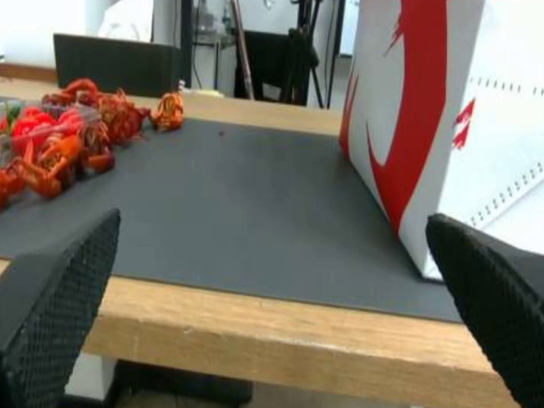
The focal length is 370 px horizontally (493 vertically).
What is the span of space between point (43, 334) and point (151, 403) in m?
1.21

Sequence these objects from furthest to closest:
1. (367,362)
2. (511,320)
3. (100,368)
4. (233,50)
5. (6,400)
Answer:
(233,50), (100,368), (367,362), (511,320), (6,400)

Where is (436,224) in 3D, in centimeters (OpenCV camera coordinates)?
(5.0, 0.5, 11.7)

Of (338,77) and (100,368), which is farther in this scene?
(338,77)

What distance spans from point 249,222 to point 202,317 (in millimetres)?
107

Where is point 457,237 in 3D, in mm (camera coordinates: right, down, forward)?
(51, 7, 108)

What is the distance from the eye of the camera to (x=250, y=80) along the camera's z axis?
105.63 inches

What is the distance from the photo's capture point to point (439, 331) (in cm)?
20.5

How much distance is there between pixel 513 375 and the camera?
0.09 metres

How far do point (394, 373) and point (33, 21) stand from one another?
86.3 cm

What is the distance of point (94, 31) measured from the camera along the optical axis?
807 mm

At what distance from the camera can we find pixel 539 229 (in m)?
0.24

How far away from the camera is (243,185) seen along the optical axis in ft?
1.18

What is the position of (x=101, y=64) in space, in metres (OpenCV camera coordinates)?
(-0.332, -0.203, 0.694)

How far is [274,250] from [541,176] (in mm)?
163

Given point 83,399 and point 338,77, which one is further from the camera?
point 338,77

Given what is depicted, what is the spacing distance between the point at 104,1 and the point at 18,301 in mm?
920

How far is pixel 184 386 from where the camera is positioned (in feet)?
3.93

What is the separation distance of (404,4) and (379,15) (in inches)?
1.93

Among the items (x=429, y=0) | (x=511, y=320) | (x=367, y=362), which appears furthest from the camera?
(x=429, y=0)

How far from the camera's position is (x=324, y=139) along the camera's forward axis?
0.56 metres

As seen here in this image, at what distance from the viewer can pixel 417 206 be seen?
0.26m

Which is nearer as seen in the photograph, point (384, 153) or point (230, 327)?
point (230, 327)
